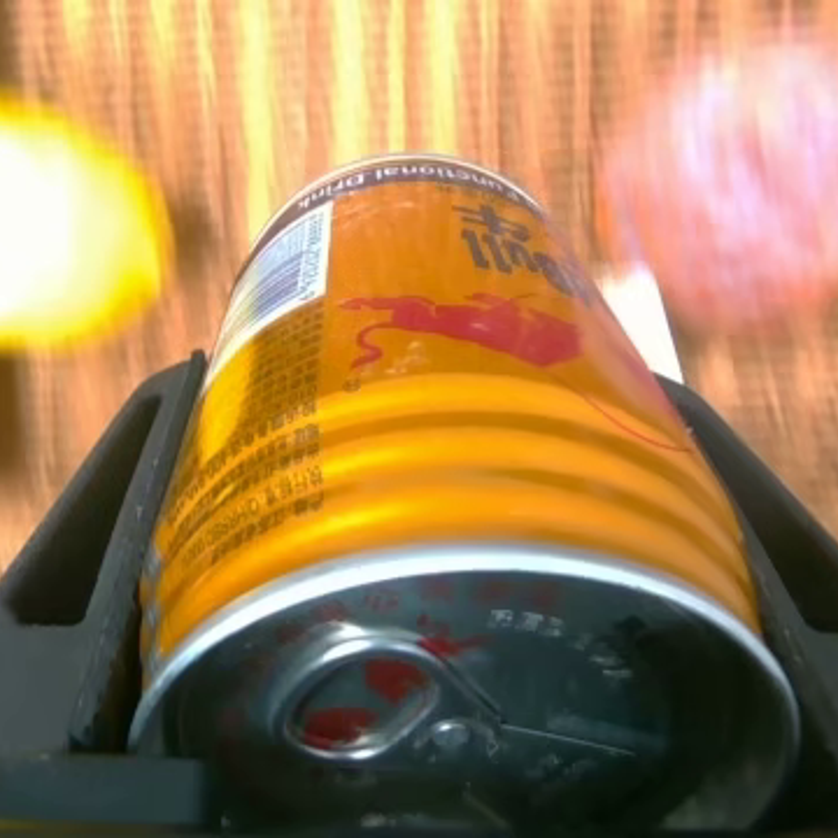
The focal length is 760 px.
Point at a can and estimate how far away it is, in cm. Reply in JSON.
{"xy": [450, 643], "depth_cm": 7.0}
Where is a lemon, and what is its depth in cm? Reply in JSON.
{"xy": [12, 217], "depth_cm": 18.9}
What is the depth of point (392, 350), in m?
0.08
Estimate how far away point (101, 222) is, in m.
0.20
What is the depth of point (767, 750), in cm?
7.5
